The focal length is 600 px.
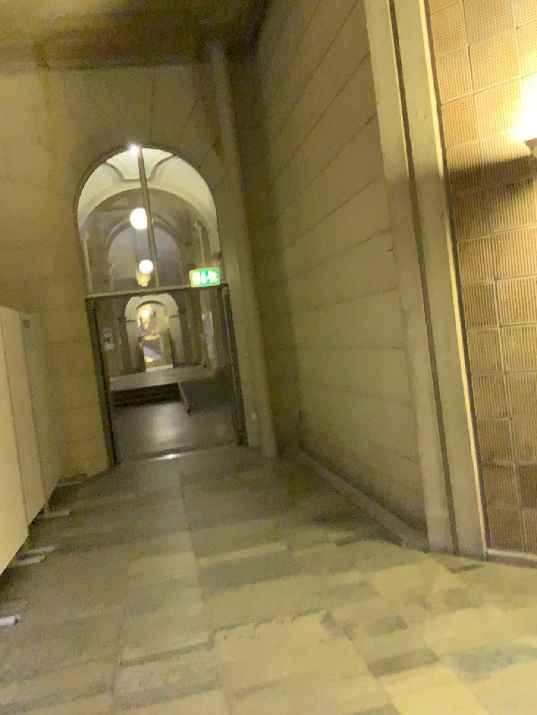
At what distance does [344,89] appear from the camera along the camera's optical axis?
4566 mm

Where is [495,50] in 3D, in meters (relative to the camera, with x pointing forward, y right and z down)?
(3.12, 1.19, -1.56)

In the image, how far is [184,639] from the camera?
2.92 m

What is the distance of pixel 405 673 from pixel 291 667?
48cm

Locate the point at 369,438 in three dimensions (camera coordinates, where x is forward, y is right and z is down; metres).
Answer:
(4.87, 0.83, 0.73)

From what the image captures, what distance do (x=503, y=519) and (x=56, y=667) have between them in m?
2.43

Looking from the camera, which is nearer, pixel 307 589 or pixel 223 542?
pixel 307 589

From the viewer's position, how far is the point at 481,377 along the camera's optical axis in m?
3.36

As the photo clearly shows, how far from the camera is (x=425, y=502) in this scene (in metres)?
3.62

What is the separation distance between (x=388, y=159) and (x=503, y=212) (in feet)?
2.47

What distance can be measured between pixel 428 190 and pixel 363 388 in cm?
196

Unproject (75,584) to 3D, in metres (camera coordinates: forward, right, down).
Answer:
(3.79, -1.22, 1.49)

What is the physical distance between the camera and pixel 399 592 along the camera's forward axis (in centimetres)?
315

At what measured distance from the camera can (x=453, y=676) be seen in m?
2.38

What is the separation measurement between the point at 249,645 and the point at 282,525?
5.68ft

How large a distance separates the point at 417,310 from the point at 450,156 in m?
0.88

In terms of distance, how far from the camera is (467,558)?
345 cm

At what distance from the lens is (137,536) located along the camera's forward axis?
4578mm

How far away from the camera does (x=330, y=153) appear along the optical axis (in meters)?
4.97
